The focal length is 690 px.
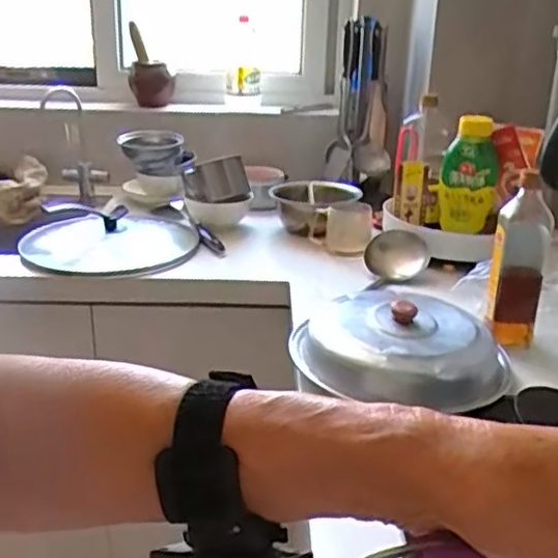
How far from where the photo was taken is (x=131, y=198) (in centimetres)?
156.0

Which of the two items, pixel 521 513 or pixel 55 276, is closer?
pixel 521 513

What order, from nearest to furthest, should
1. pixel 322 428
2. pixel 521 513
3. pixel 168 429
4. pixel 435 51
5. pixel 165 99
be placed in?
pixel 521 513
pixel 322 428
pixel 168 429
pixel 435 51
pixel 165 99

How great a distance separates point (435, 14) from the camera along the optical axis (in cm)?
142.1

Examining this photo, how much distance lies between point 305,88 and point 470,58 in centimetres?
43.7

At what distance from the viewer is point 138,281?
3.817 feet

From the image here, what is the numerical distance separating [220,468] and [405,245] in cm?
97.8

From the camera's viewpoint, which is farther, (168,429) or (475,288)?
(475,288)

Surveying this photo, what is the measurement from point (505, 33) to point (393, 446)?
4.945ft

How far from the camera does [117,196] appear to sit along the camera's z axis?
1.69m

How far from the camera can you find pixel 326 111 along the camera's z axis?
1835 millimetres

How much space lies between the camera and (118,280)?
1160 millimetres

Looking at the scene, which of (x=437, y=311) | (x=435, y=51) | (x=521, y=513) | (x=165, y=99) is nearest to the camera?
(x=521, y=513)

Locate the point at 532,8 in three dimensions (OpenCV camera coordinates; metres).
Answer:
(0.564, -0.601, 1.526)

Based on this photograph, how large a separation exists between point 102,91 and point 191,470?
1.65 metres

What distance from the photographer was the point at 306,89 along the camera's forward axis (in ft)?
5.86

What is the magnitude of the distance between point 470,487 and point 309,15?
1646mm

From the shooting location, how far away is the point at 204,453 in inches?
11.08

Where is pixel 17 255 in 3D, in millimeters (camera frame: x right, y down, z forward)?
(-460, -41, 1211)

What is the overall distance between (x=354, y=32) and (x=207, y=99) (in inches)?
15.71

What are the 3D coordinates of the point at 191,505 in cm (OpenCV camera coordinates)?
(-3.7, 9.5, 28.9)

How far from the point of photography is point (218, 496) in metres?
0.29

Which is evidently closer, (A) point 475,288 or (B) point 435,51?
(A) point 475,288
